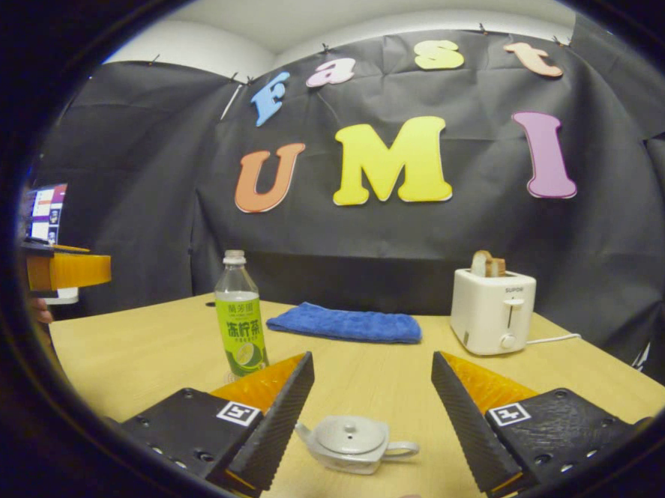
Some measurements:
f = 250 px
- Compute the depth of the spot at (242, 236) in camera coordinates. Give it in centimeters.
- Approximately 86 centimeters
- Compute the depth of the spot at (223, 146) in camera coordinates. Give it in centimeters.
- Approximately 97 centimeters
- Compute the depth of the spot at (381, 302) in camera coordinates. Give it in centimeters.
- Approximately 65 centimeters
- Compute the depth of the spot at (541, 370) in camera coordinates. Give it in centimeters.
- Approximately 22 centimeters
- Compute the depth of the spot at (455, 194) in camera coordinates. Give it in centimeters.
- Approximately 55 centimeters
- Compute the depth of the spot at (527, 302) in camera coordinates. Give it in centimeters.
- Approximately 29 centimeters
